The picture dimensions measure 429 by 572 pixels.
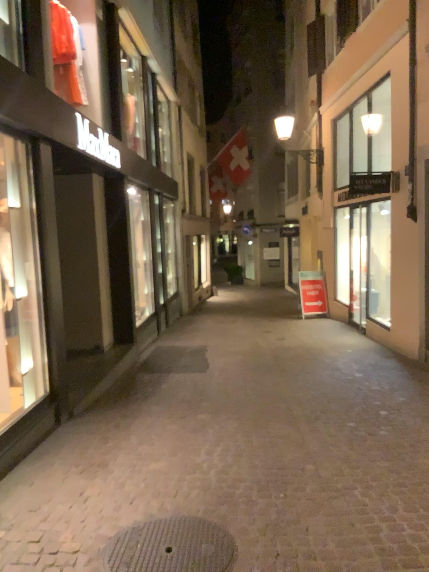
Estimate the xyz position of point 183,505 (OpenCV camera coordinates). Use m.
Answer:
(-0.19, 1.41, 3.02)

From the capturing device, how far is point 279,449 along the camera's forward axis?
3.85 meters

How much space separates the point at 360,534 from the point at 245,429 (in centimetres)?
169

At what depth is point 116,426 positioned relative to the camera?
14.4 ft

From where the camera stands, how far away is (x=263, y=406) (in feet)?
16.0

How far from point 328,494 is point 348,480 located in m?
0.25

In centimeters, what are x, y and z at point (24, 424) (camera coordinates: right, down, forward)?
(-150, 115, 382)

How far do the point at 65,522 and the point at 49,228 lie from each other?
2.55 metres

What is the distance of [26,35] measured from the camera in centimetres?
415

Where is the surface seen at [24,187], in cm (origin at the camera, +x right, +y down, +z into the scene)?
(-161, -79, 410)

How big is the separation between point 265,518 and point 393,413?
2172 mm

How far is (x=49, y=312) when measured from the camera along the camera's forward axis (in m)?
4.45

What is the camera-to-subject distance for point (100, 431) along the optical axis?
14.0ft

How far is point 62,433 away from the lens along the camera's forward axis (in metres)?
4.18

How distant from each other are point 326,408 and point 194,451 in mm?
1576

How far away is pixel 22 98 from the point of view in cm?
375

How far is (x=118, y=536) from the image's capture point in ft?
8.87
